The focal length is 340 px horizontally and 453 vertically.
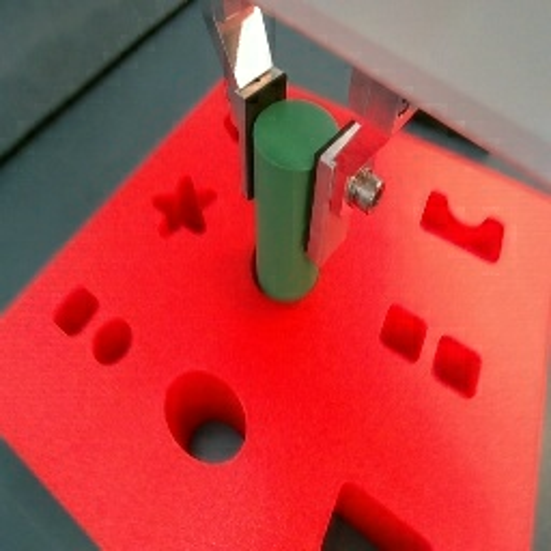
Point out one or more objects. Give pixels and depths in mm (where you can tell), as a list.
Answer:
- star (186,209): 212 mm
- green peg (280,216): 131 mm
- red block (130,345)

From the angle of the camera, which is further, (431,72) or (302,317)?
(302,317)

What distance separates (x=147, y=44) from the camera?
388 mm

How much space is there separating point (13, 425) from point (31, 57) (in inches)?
11.42

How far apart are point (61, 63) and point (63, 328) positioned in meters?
0.261

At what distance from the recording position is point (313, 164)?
0.119 m

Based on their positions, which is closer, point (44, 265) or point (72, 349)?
point (72, 349)

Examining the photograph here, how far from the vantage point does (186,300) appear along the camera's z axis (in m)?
0.165

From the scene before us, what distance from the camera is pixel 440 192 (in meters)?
0.196

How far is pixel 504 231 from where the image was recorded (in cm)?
18.2

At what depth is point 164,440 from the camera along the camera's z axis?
0.443ft

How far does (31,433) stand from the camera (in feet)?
0.449

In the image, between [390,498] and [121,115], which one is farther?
[121,115]

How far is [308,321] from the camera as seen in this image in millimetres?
159

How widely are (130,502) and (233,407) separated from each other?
0.168ft

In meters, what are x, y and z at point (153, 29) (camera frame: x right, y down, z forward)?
(-0.140, -0.227, 0.405)

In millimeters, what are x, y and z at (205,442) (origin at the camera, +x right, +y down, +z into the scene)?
(-34, 67, 181)

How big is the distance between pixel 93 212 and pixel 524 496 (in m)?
0.291
